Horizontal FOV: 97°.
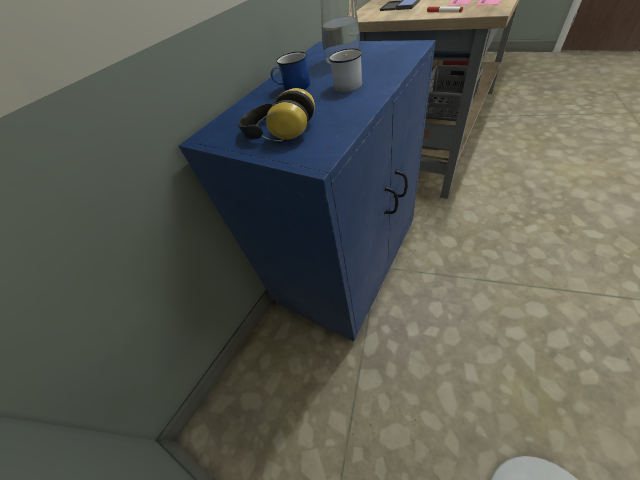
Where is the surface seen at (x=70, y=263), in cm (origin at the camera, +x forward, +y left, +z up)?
(63.7, 56.5, -5.3)

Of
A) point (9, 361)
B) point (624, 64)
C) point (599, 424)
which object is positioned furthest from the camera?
point (624, 64)

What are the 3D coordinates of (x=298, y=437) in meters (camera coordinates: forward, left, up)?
(1.046, 0.080, -0.734)

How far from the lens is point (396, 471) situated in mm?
940

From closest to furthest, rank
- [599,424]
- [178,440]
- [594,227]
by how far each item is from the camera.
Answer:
1. [599,424]
2. [178,440]
3. [594,227]

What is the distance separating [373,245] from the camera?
101.0 centimetres

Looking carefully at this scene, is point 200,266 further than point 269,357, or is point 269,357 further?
point 269,357

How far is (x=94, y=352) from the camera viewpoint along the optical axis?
743 mm

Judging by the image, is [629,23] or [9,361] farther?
[629,23]

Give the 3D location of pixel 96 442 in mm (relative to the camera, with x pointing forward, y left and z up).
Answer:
(761, 605, -548)

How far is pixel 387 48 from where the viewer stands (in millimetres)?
942

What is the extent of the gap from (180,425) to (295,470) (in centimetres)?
48.2

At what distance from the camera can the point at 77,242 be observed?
637 millimetres

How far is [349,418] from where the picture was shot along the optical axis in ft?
3.469

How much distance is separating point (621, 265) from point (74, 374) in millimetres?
2058

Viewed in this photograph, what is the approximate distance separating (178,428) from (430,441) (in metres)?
0.944

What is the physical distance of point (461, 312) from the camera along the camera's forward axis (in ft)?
4.070

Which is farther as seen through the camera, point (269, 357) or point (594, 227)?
point (594, 227)

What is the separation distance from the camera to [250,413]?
1123 millimetres

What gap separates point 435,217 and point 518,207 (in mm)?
444

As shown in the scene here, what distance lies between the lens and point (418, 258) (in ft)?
4.769

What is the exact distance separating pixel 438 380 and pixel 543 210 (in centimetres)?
111.1

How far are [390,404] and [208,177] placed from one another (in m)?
1.024
